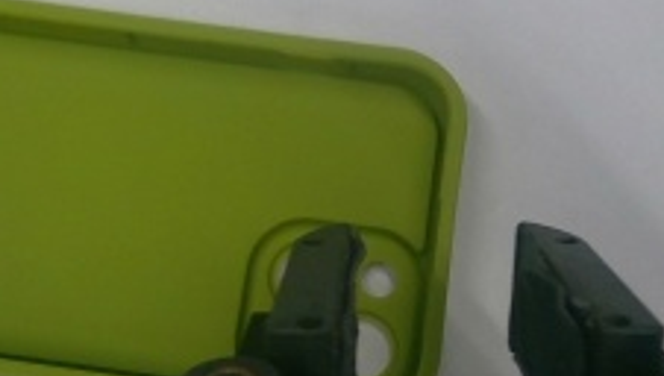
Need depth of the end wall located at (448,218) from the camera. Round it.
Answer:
Looks like 5 in.
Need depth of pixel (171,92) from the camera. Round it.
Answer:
Looks like 6 in.
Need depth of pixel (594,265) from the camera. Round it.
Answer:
Looks like 3 in.
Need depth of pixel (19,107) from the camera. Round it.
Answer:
Looks like 6 in.
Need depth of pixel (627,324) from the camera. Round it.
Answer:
Looks like 3 in.
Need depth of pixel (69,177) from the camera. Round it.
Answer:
Looks like 5 in.
